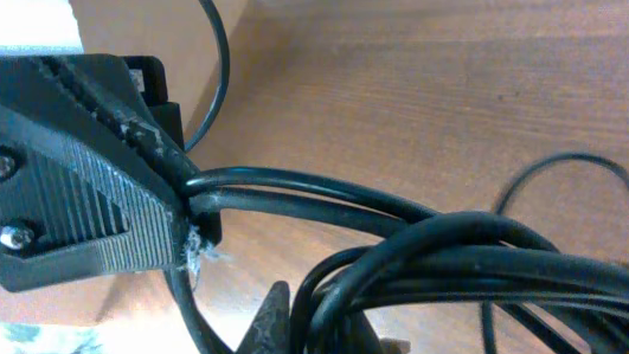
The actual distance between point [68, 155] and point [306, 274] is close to 0.410 meters.
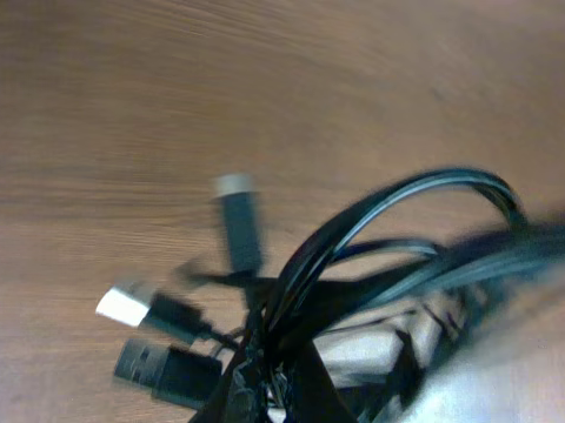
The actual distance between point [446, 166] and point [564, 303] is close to 0.245 meters.
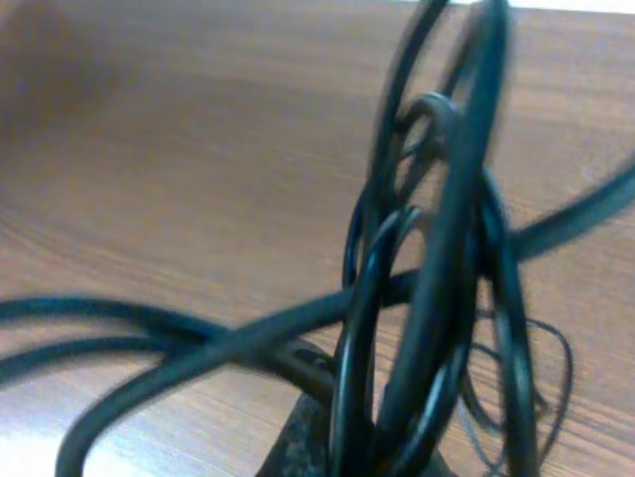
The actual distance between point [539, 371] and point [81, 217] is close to 0.505 meters.
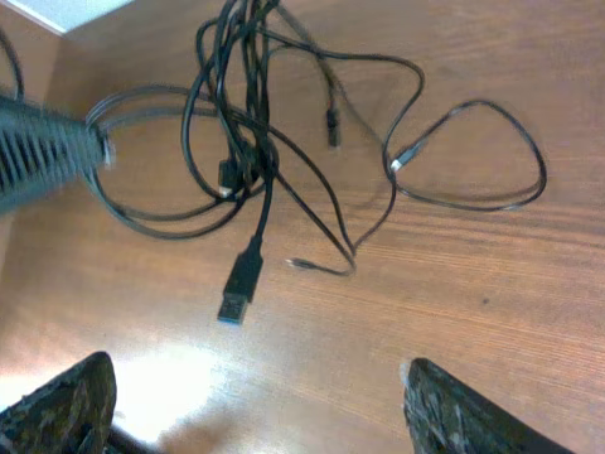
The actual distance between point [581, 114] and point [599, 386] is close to 0.202 meters.
